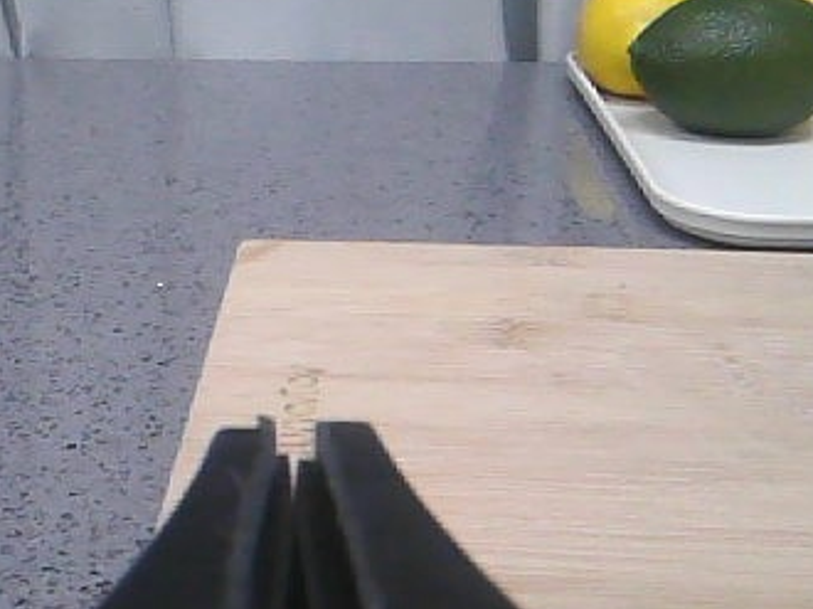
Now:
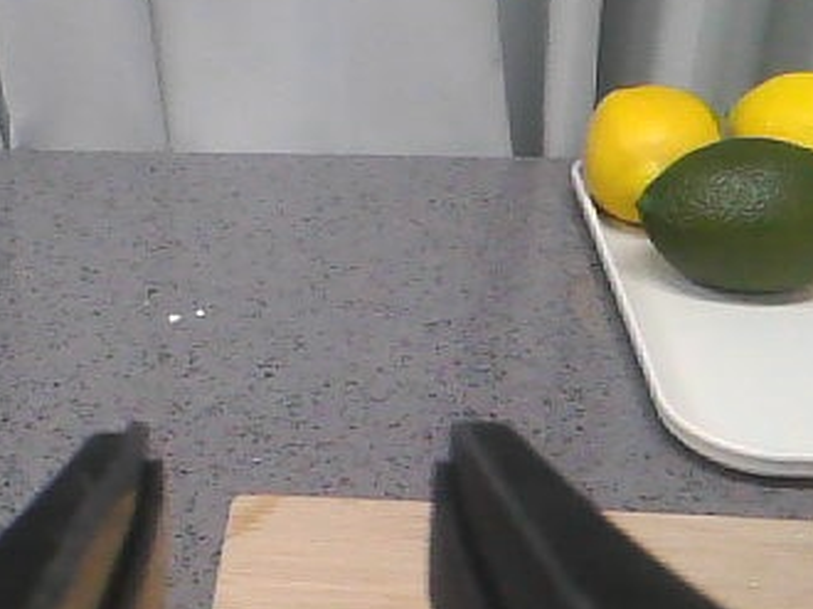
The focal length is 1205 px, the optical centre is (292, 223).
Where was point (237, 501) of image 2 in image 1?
[244, 244]
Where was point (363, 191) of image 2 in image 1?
[363, 85]
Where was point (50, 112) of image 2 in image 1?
[60, 23]
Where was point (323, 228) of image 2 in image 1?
[325, 107]
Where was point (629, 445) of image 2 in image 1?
[624, 232]
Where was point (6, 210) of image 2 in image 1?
[17, 97]
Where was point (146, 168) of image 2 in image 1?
[153, 72]
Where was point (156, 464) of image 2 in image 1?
on the gripper
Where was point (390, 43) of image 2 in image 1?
out of view
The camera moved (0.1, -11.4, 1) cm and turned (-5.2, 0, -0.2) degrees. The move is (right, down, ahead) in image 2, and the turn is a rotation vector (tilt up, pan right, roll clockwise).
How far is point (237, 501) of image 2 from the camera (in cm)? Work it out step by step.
Match in image 1: (244, 244)
Lens distortion: small
With the camera's turn undone = (244, 244) rotated by (5.2, 0, 0.2) degrees = (244, 134)
Disparity in y = 134 - 501 = -367 px
Pixels from centre = 134 - 223 = -89 px
Depth = (focal length * move down - pixels from centre * move ahead) / disparity = (1205 * (-11.4) - (-89) * 1) / (-367) = (-13737 - (-89)) / (-367) = -13648 / (-367) = 37.2 cm
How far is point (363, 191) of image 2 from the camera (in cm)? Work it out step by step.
Match in image 1: (363, 85)
Lens distortion: small
With the camera's turn undone = (363, 85) rotated by (5.2, 0, 0.2) degrees = (365, -27)
Disparity in y = -27 - 191 = -218 px
Pixels from centre = -27 - 223 = -250 px
Depth = (focal length * move down - pixels from centre * move ahead) / disparity = (1205 * (-11.4) - (-250) * 1) / (-218) = (-13737 - (-250)) / (-218) = -13487 / (-218) = 61.9 cm
